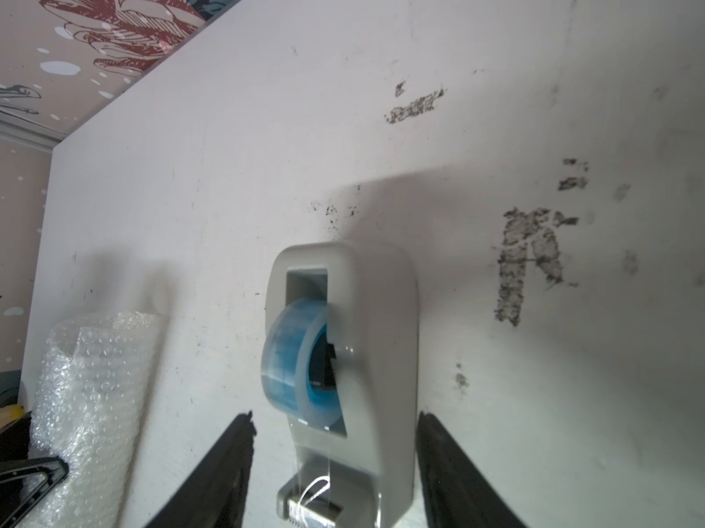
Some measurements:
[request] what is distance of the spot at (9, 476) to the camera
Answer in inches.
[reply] The camera is 8.5 in from the spot at (9, 476).
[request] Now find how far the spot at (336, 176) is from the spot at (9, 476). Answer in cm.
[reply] About 33.1 cm apart.
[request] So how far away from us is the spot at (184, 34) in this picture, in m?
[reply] I'd say 0.346 m.
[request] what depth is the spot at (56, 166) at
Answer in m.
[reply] Somewhere near 0.549 m.
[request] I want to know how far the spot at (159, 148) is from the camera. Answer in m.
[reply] That's 0.314 m.
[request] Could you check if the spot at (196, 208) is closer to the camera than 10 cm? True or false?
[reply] false
